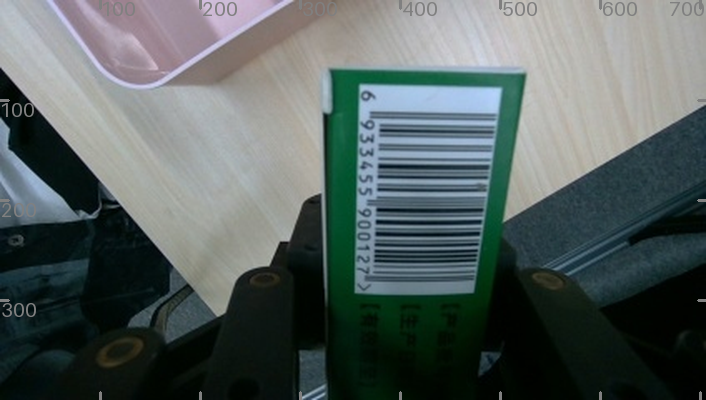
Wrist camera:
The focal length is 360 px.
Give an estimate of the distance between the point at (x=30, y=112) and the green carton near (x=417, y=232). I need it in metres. Approx. 0.456 metres
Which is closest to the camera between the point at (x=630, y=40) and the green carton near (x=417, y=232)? The green carton near (x=417, y=232)
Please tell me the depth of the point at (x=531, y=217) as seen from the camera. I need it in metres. Approx. 1.149 metres
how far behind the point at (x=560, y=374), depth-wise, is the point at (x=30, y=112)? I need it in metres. Approx. 0.308 metres
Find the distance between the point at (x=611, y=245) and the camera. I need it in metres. Approx. 1.176 metres
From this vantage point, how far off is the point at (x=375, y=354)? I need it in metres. Approx. 0.074 metres
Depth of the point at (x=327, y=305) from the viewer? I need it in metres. Approx. 0.071 metres
